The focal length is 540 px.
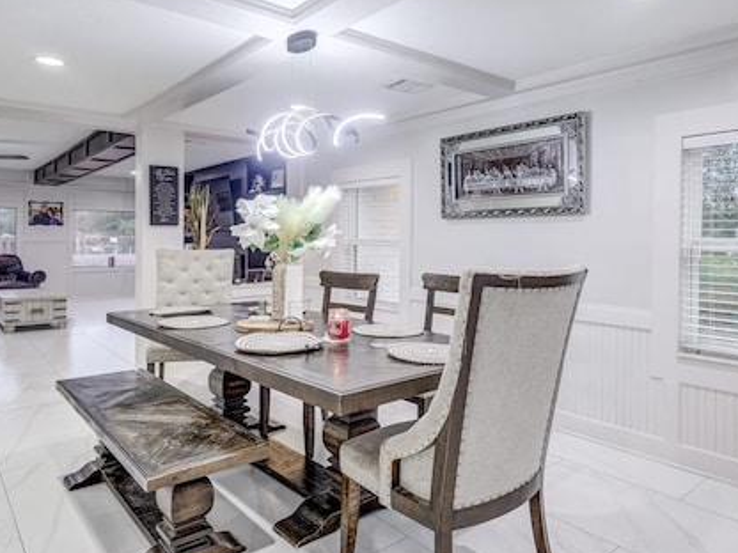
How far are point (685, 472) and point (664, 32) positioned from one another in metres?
2.36

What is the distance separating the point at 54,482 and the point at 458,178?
3.20 meters

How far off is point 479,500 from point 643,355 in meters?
1.94

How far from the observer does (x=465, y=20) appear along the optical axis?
2593mm

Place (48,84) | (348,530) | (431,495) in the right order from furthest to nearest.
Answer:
(48,84)
(348,530)
(431,495)

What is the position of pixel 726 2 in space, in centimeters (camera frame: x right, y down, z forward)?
(161, -124, 230)

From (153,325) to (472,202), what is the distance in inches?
95.1

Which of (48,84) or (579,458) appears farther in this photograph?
(48,84)

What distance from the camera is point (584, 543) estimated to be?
2259 millimetres

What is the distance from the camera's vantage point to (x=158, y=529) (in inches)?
85.5

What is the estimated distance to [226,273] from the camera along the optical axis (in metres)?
4.14

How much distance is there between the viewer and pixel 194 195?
5.00 meters

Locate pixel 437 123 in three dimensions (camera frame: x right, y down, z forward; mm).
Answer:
(566, -1267, 4341)

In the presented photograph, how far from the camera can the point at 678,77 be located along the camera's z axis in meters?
2.92

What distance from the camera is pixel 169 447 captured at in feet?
6.83

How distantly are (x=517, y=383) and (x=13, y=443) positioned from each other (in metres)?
3.12

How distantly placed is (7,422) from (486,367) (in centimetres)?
352

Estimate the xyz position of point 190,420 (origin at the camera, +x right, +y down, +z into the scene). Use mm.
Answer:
(-744, 601, 2341)

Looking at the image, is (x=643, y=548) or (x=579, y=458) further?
(x=579, y=458)

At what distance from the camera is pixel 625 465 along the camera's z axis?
3.06 meters

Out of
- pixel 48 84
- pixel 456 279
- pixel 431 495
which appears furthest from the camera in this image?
pixel 48 84

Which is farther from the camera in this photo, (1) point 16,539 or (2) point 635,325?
(2) point 635,325

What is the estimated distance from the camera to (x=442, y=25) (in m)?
2.67
